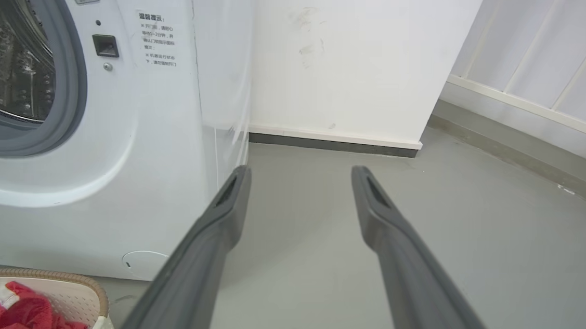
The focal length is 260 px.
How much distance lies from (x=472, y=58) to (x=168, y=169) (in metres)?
1.533

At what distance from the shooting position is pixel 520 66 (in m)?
1.134

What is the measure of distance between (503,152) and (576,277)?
63.8cm

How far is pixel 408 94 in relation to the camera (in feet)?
2.971

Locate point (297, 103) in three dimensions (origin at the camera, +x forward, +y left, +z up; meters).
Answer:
(0.931, -0.017, 0.224)

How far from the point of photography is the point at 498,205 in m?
0.875

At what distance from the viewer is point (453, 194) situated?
89.6cm

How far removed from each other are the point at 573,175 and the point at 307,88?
1151mm

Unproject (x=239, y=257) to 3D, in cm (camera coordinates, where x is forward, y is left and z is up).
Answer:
(62.1, 12.8, -22.2)

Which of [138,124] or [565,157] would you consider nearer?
[138,124]

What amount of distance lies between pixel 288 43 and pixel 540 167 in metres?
1.181

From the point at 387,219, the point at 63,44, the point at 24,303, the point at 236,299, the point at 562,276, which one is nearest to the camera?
the point at 387,219

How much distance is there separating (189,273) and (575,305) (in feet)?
3.152

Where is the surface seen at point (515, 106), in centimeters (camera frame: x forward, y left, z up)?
(119.7, -108.8, 28.4)

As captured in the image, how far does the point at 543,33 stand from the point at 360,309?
1.403 meters

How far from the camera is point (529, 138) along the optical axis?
1.207 metres

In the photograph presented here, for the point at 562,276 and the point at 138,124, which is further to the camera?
the point at 562,276

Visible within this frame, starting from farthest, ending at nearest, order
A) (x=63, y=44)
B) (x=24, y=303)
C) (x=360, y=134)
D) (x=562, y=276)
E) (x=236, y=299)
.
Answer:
(x=360, y=134) > (x=562, y=276) > (x=236, y=299) > (x=24, y=303) > (x=63, y=44)

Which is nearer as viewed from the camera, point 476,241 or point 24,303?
point 24,303

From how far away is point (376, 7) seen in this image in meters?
0.749

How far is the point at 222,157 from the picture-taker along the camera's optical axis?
0.442m

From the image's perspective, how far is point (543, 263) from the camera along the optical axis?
27.22 inches

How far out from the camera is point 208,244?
7.5 cm
